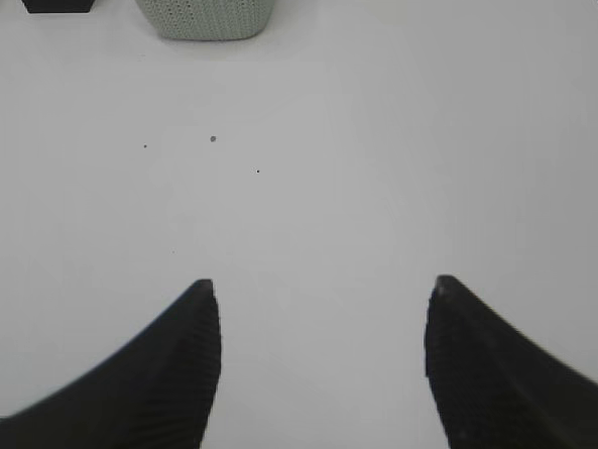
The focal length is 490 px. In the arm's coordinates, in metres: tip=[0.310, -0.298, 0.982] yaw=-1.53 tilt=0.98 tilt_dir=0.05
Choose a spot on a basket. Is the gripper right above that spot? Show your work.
Basket: at (203, 1)
Where the gripper would land: (319, 415)
Error right in the image ~ -0.108 m
Error up in the image ~ 0.369 m
Image right, in the arm's axes = (cos(yaw), sin(yaw)) = (cos(-1.53), sin(-1.53)) = (0.041, -0.999)
Image up, in the arm's axes = (-sin(yaw), cos(yaw)) = (0.999, 0.041)
Move = error right * image right + error up * image up = -0.108 * (0.041, -0.999) + 0.369 * (0.999, 0.041) = (0.364, 0.123) m
Goal = tip + move = (0.310, -0.298) + (0.364, 0.123) = (0.674, -0.175) m
Length of the move = sqrt(0.364**2 + 0.123**2) = 0.384 m
Lined up (within 0.02 m)? 0.384 >= 0.02, so no
